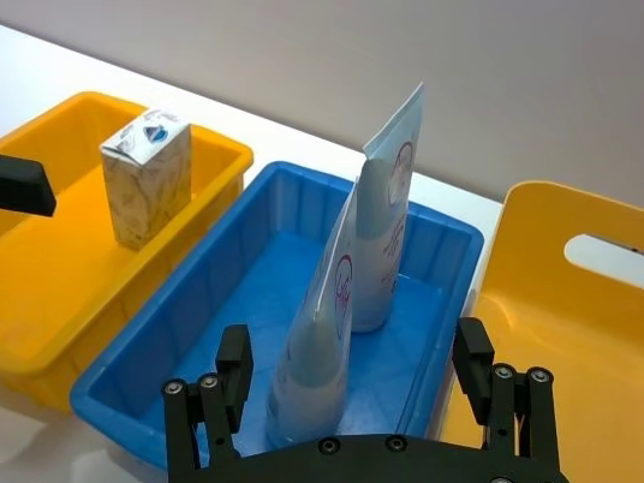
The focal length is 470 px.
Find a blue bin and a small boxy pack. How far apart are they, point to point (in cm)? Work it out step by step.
Blue bin: pixel (189, 318), depth ≈ 32.1 cm
Small boxy pack: pixel (147, 174), depth ≈ 32.4 cm
Difference in the image plane ≈ 10.4 cm
Depth difference = 32.4 − 32.1 = 0.3 cm
Total distance = √(difference in the image plane² + depth difference²) = √(10.4² + 0.3²) = 10.4 cm
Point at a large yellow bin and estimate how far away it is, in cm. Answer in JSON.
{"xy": [597, 349], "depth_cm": 38.0}
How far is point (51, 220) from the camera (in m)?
0.41
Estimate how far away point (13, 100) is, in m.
0.53
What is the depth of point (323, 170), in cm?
51.6
